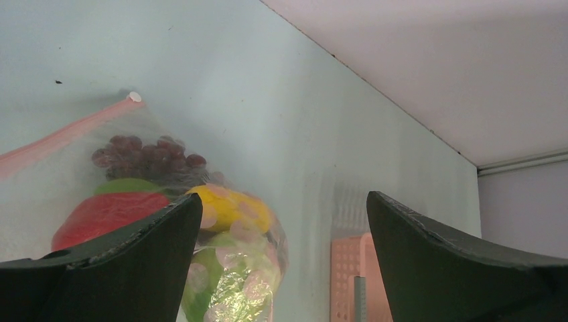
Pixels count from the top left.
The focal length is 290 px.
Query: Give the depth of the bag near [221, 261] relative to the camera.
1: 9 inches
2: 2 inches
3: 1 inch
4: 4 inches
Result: 1
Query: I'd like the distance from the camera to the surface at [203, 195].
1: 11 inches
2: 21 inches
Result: 1
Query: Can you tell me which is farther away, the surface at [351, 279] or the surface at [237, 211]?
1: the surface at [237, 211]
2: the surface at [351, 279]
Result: 2
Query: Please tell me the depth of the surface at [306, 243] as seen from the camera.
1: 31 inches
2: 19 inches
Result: 2
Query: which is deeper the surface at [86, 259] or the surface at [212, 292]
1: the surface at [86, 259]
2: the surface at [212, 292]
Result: 2
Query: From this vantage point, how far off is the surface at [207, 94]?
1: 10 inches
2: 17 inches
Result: 2
